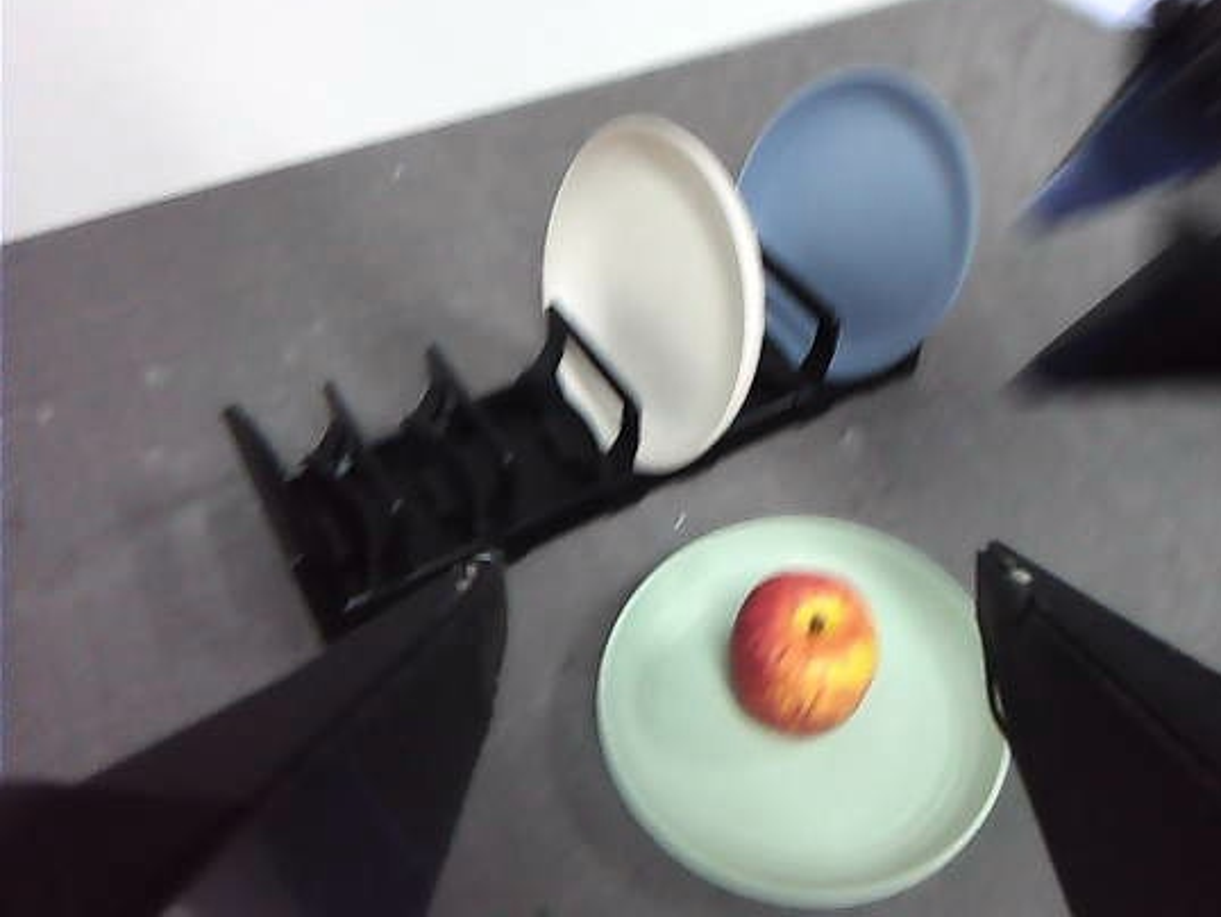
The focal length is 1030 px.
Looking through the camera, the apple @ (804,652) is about 48.0 centimeters away.
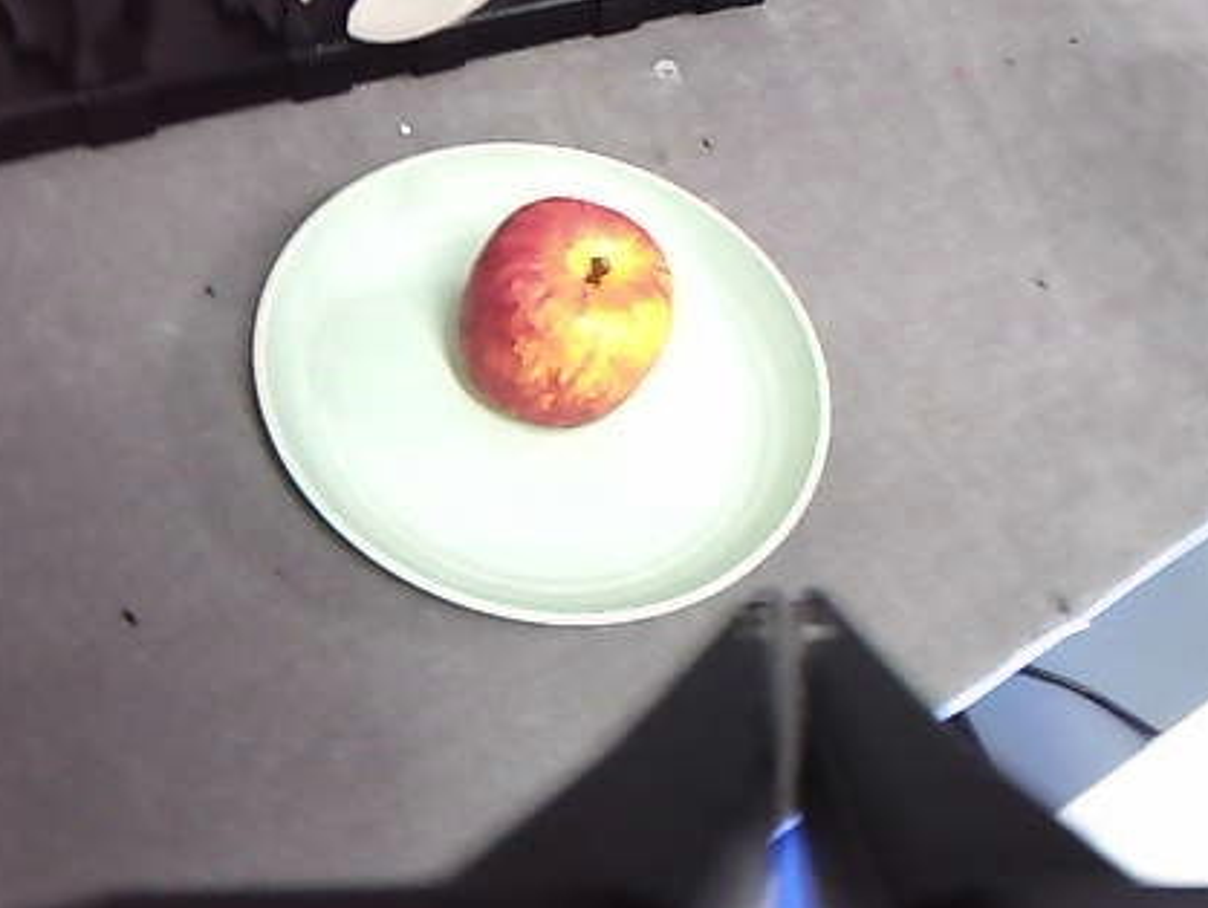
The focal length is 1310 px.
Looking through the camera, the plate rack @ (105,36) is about 48.5 centimeters away.
